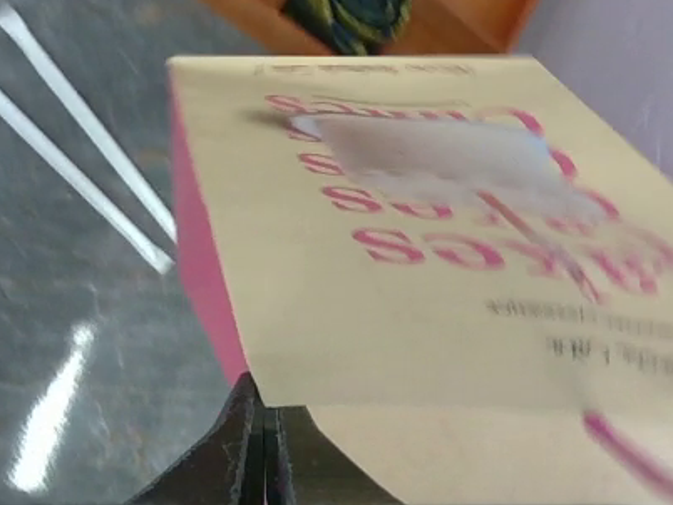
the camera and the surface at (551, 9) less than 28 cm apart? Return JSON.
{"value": false}
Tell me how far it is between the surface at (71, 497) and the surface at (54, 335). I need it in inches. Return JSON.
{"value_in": 4.7}
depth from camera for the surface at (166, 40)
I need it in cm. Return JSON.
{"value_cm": 47.3}
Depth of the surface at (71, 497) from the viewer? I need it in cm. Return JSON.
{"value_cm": 44.8}
